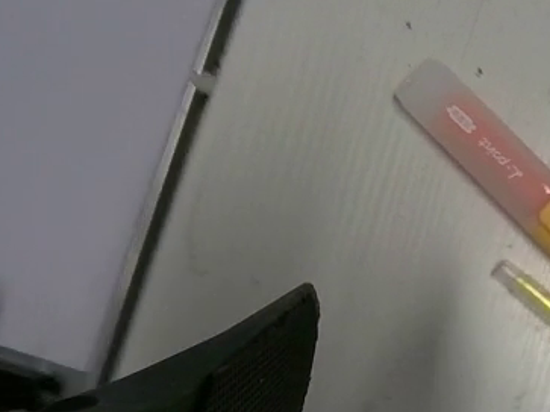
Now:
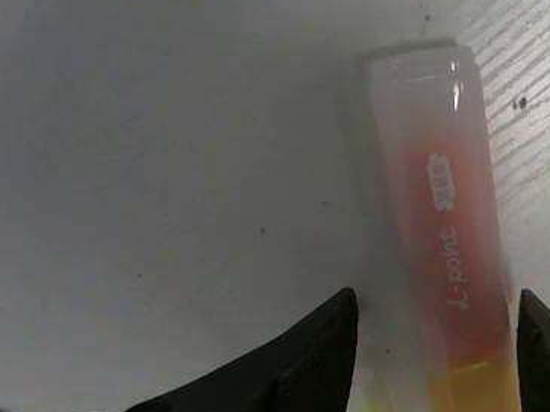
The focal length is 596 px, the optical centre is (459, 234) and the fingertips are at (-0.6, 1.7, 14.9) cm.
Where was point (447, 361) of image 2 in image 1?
[533, 213]
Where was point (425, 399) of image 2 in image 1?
[539, 252]
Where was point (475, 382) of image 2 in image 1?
out of view
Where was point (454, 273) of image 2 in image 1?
[501, 159]
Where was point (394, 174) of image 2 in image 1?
[439, 133]
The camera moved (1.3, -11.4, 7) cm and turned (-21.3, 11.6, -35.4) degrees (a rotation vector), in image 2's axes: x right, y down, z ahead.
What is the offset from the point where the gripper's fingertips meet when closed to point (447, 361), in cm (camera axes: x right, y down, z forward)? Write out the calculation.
Match in image 1: (533, 213)
Lens distortion: small
Corrected for the turn = (533, 213) rotated by (21.3, -11.6, 35.4) degrees = (488, 7)
Shift in y = 7 - 361 = -354 px
Pixels from centre = 7 - 234 = -227 px
Depth = (focal length × move down - pixels from centre × move ahead) / shift = (596 × (-11.4) - (-227) × 7) / (-354) = (-6794.4 - (-1589)) / (-354) = -5205.4 / (-354) = 14.7 cm
Right of the camera = (x - centre x) × depth / focal length = (447 - 459) × 14.7 / 596 = -0.3 cm
Down from the camera = (y - centre y) × depth / focal length = (361 - 234) × 14.7 / 596 = 3.1 cm
Offset = (right, down, depth) - fingertips = (-0.3, 3.1, 14.7) - (-0.6, 1.7, 14.9) = (0.3, 1.4, -0.2) cm
Is that point where the fingertips would close? yes
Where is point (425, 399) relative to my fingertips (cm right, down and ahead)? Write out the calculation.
Match in image 1: (539, 252)
Lens distortion: small
Corrected for the turn = (539, 252) rotated by (21.3, -11.6, 35.4) degrees = (468, 46)
Shift in y = 46 - 399 = -353 px
Pixels from centre = 46 - 234 = -188 px
Depth = (focal length × move down - pixels from centre × move ahead) / shift = (596 × (-11.4) - (-188) × 7) / (-353) = (-6794.4 - (-1316)) / (-353) = -5478.4 / (-353) = 15.5 cm
Right of the camera = (x - centre x) × depth / focal length = (425 - 459) × 15.5 / 596 = -0.9 cm
Down from the camera = (y - centre y) × depth / focal length = (399 - 234) × 15.5 / 596 = 4.3 cm
Offset = (right, down, depth) - fingertips = (-0.9, 4.3, 15.5) - (-0.6, 1.7, 14.9) = (-0.3, 2.6, 0.6) cm
Is that point where the fingertips would close? no
